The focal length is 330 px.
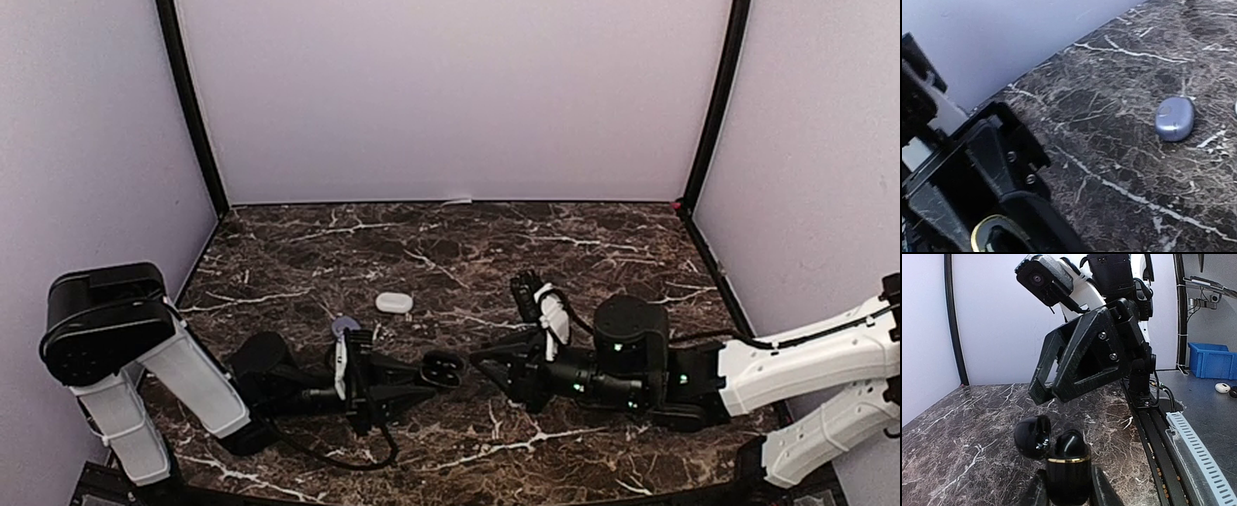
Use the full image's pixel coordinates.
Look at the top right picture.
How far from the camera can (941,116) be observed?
20.5cm

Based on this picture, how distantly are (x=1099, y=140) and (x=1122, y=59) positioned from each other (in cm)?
19.6

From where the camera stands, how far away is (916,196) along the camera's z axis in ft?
0.575

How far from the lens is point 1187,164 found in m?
0.342

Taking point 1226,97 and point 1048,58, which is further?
point 1048,58

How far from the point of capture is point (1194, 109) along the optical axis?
400mm

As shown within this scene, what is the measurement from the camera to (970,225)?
16.0 centimetres

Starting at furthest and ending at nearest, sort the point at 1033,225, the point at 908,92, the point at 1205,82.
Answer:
the point at 1205,82
the point at 908,92
the point at 1033,225

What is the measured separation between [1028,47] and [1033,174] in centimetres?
54.2

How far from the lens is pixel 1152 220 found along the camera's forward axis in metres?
0.311

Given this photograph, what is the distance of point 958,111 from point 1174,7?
22.78 inches

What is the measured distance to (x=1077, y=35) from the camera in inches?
29.43

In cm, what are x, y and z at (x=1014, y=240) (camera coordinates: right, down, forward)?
(-2.3, 4.7, 13.1)

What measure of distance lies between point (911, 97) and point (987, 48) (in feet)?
1.767

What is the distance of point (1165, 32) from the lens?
0.579 meters

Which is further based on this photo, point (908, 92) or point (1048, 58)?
point (1048, 58)

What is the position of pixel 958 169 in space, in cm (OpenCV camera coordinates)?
(-6.7, 2.6, 19.1)
